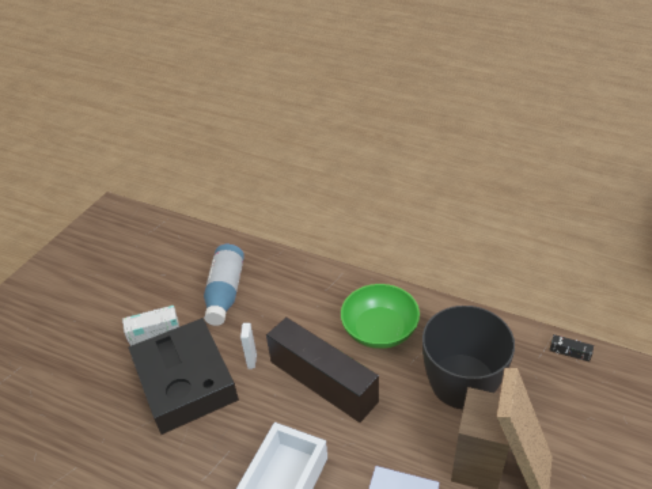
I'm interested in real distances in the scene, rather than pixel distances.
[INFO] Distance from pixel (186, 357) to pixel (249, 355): 0.086 m
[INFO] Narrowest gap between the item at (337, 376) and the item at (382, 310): 0.050 m
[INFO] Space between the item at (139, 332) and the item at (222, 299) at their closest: 0.039 m
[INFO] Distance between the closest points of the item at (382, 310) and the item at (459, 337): 0.041 m
